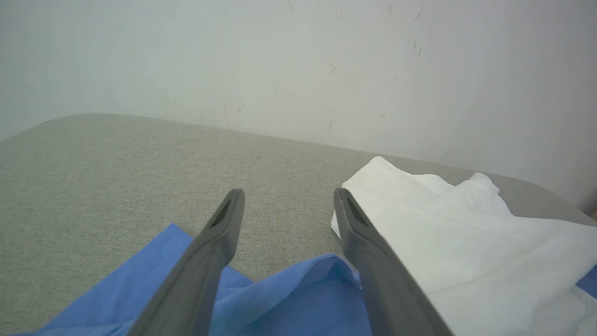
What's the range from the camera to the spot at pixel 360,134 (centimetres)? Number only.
61
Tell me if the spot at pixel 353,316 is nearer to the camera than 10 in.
yes
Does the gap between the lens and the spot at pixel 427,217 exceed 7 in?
yes
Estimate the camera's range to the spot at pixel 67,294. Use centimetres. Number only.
15
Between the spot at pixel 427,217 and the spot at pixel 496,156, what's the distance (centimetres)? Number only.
64
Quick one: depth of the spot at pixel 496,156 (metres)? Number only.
0.66
